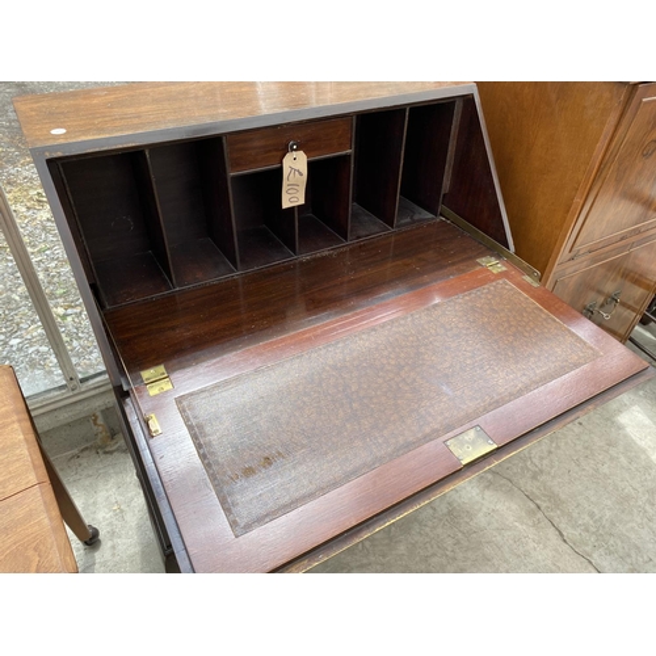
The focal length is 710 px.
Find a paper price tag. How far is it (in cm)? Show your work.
Position in the image: (294, 179)
Edge pixels: (291, 206), (295, 151)
Span in the image = sqrt((295 - 291)^2 + (206 - 151)^2) = 55 px
Real span ≈ 8.9 cm
Depth = focal length * real span / span in the image = 710 * 8.9 / 55 = 114.9 cm
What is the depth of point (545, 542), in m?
1.523
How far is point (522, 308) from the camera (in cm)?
119.6
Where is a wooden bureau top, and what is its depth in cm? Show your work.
Position in the image: (194, 109)
Edge pixels: (21, 125), (474, 85)
Span in the image = sqrt((474 - 21)^2 + (125 - 85)^2) = 455 px
Real span ≈ 68.0 cm
Depth = focal length * real span / span in the image = 710 * 68.0 / 455 = 106.1 cm
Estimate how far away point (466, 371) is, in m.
1.079
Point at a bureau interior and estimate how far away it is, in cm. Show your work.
Position in the image: (242, 196)
Edge pixels: (72, 235), (482, 152)
Span in the image = sqrt((482 - 72)^2 + (235 - 152)^2) = 418 px
Real span ≈ 73.1 cm
Depth = focal length * real span / span in the image = 710 * 73.1 / 418 = 124.2 cm
